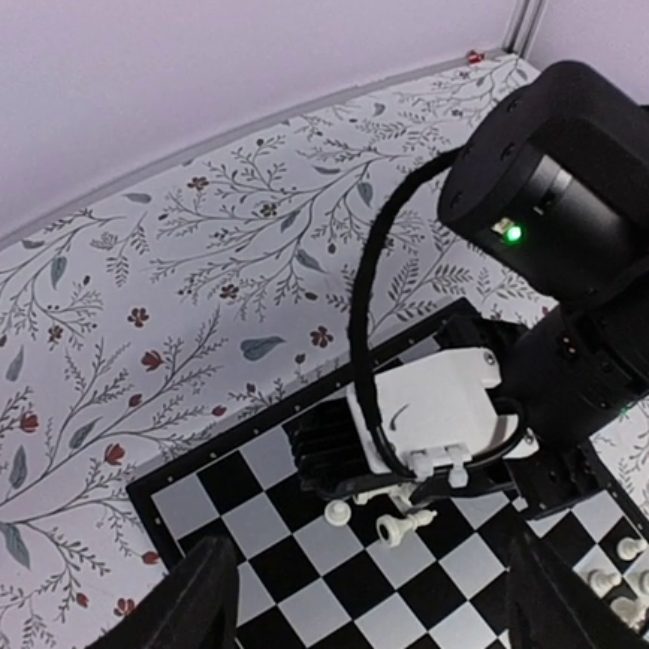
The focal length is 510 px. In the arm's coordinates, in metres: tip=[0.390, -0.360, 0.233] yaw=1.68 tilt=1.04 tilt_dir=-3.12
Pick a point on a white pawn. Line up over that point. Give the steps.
White pawn: at (630, 548)
Where the gripper would land: (321, 589)
Offset right in the picture ≈ 0.209 m
Offset up in the picture ≈ 0.015 m
Picture right, in the arm's axes = (cos(yaw), sin(yaw)) = (cos(1.68), sin(1.68)) = (-0.109, 0.994)
Picture up, in the arm's axes = (-sin(yaw), cos(yaw)) = (-0.994, -0.109)
Move = offset right * picture right + offset up * picture up = 0.209 * (-0.109, 0.994) + 0.015 * (-0.994, -0.109) = (-0.038, 0.206) m
Goal = tip + move = (0.390, -0.360) + (-0.038, 0.206) = (0.352, -0.154) m
Length of the move = sqrt((-0.038)^2 + 0.206^2) = 0.209 m
Lined up to begin with (within 0.02 m)? 0.209 >= 0.02, so no
